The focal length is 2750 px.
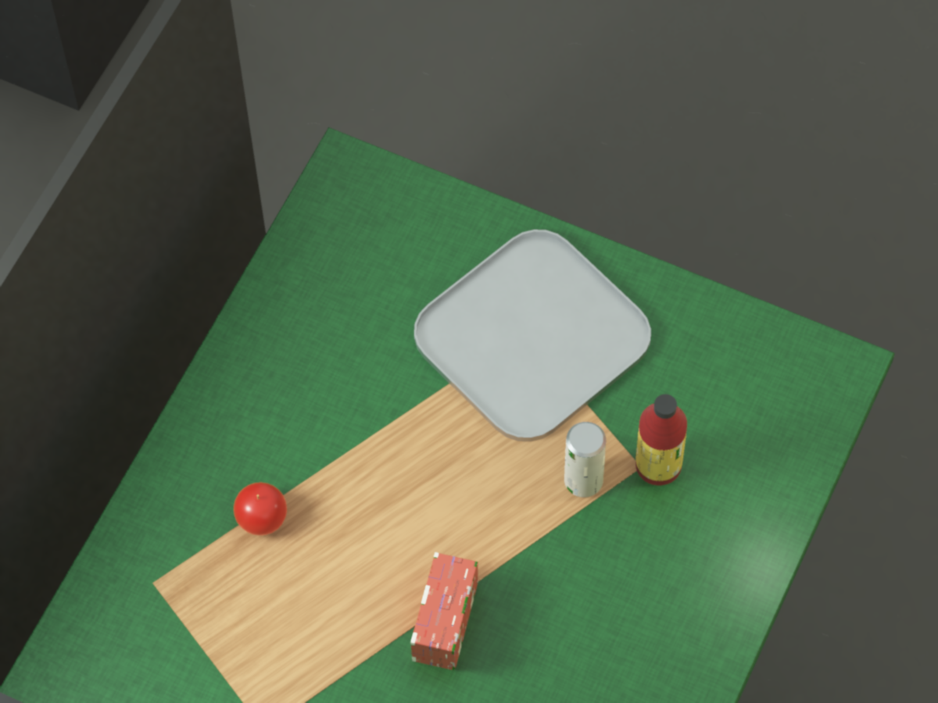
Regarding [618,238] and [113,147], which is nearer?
[113,147]

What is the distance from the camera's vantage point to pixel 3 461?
12.309 ft

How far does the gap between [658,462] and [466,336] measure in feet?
1.163

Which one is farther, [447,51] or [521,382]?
[447,51]

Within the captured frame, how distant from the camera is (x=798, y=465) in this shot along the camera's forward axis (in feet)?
12.399

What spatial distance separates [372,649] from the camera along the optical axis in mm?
3658

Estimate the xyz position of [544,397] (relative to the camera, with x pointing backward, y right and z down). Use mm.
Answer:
(-3827, 105, 65)

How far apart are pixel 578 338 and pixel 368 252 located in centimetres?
33.0

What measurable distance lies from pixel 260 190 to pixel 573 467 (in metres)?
1.522

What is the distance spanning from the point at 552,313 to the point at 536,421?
0.563ft

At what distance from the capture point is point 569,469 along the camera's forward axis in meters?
3.701

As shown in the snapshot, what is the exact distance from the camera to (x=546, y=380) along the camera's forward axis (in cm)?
384.0

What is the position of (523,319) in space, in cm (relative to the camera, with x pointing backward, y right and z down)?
(-388.5, 7.7, -4.5)

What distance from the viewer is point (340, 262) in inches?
154.99

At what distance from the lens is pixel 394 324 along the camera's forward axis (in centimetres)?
388.9

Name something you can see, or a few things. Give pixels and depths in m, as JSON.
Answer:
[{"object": "box", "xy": [445, 611], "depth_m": 3.610}, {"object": "tray", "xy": [532, 335], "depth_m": 3.873}]

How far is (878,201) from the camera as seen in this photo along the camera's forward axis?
16.448 feet

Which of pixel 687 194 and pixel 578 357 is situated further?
pixel 687 194
